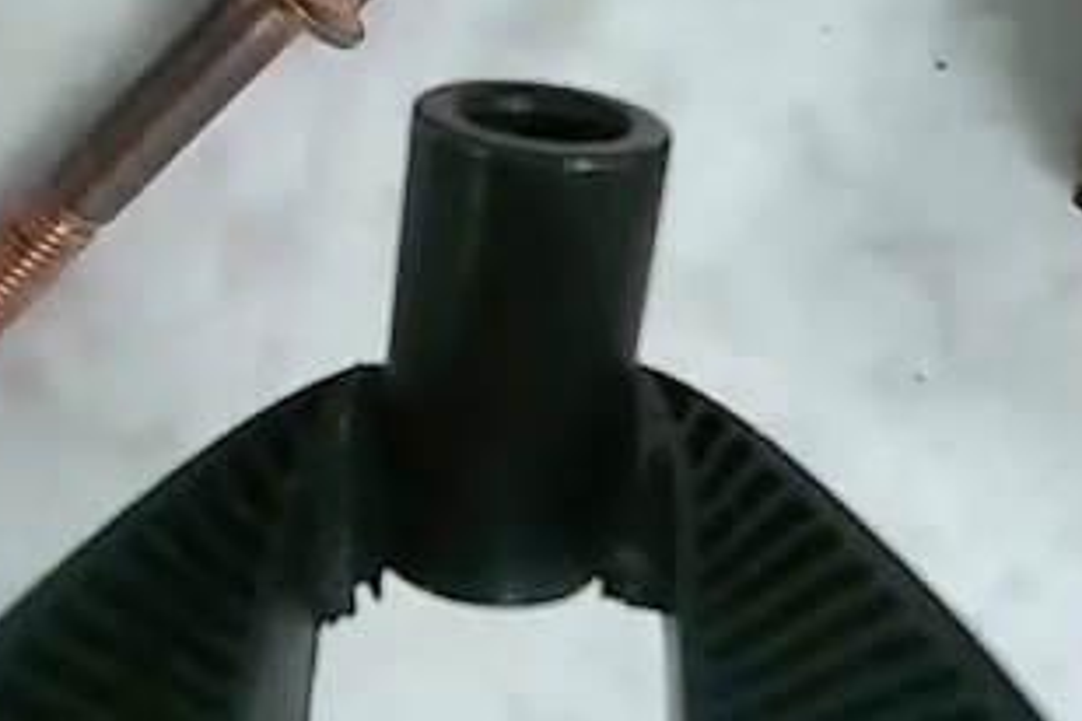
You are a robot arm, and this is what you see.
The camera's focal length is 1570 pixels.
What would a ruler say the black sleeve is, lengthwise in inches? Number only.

1.6

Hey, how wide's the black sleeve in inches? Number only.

0.7

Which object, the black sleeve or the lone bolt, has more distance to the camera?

lone bolt

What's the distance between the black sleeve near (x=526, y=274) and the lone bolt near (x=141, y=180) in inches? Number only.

3.1

